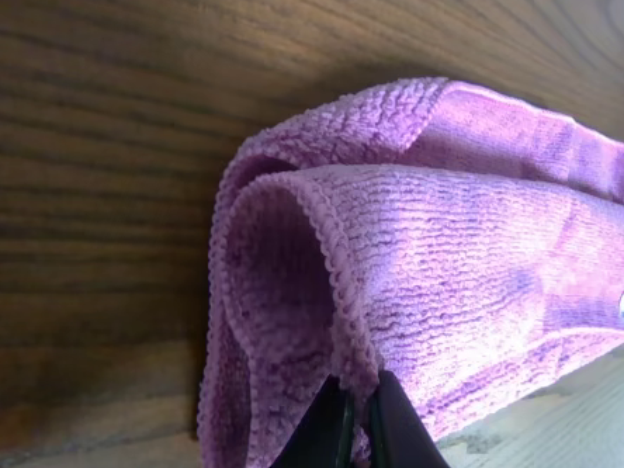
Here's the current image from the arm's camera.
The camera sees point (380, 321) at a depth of 4.2 inches.
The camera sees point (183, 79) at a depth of 4.4 inches.
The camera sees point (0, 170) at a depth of 3.6 inches.
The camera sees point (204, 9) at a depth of 4.6 inches.
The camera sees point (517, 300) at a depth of 6.5 inches.
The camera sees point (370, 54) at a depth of 5.9 inches.
